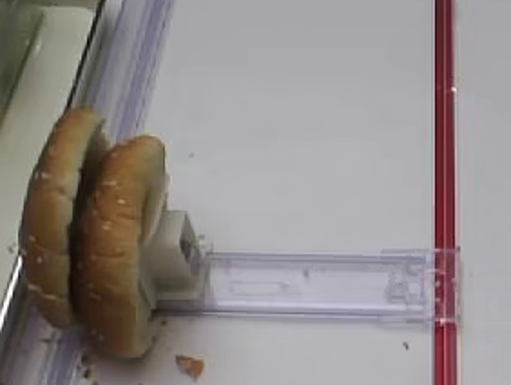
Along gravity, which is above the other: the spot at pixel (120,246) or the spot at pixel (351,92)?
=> spot at pixel (120,246)
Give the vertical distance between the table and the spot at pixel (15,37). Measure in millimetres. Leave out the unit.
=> 17
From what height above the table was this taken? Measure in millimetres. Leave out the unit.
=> 329
